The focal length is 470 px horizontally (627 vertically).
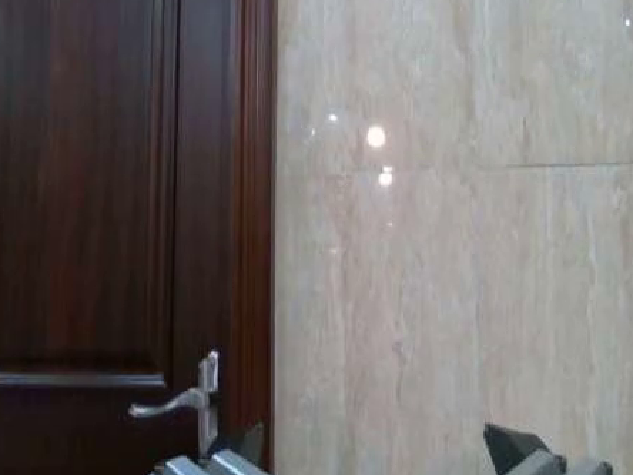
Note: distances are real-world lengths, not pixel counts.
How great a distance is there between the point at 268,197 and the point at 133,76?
33.2 cm

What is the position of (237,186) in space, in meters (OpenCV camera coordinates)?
(-0.097, -0.047, 0.588)

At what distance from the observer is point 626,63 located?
1.750 feet

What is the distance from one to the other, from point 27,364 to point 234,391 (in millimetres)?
396

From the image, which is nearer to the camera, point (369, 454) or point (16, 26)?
point (369, 454)

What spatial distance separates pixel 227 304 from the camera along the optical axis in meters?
0.576

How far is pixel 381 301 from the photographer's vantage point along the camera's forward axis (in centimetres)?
55.4

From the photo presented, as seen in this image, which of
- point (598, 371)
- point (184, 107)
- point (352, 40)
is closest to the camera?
point (598, 371)

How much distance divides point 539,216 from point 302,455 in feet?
1.163

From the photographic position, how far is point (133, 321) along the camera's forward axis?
2.345 feet

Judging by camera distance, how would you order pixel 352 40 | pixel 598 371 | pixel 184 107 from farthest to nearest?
1. pixel 184 107
2. pixel 352 40
3. pixel 598 371

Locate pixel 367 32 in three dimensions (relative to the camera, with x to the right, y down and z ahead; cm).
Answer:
(6.5, -19.4, 59.8)

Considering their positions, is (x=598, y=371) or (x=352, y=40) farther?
(x=352, y=40)

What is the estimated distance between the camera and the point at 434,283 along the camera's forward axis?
545mm

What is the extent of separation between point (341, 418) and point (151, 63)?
0.509 m

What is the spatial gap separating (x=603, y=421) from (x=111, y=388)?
668mm

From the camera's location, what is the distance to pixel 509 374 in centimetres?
51.6

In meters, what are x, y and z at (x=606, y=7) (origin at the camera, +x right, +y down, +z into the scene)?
(0.348, -0.207, 0.546)

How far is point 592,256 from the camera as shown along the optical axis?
0.514 m

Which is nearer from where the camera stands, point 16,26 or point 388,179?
point 388,179

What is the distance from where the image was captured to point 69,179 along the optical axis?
0.763m

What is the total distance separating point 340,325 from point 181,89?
388mm

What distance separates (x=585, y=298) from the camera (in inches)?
20.09
